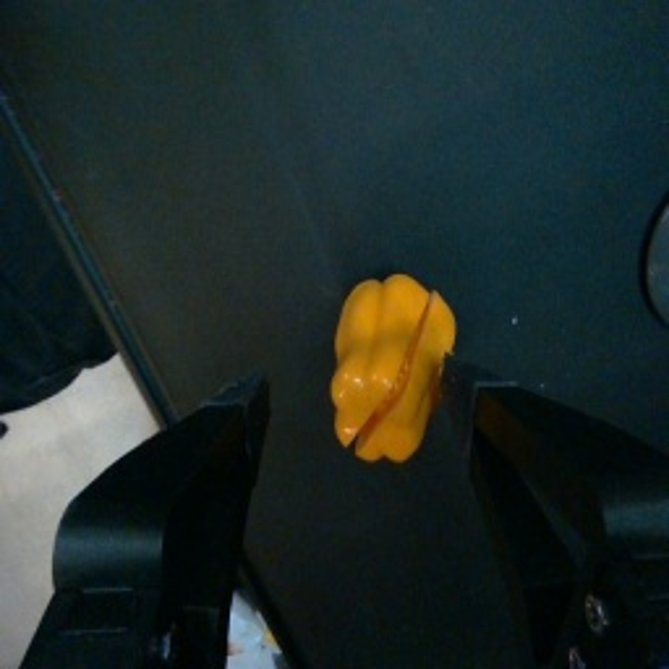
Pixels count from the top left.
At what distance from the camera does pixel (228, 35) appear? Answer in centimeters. around 17.4 cm
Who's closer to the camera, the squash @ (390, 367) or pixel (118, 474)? pixel (118, 474)
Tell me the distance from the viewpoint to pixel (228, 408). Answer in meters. around 0.112 m
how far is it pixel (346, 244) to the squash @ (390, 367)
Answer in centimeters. around 6.1 cm
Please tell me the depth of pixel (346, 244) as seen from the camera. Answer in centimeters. around 18.8 cm
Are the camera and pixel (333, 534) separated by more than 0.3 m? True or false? false
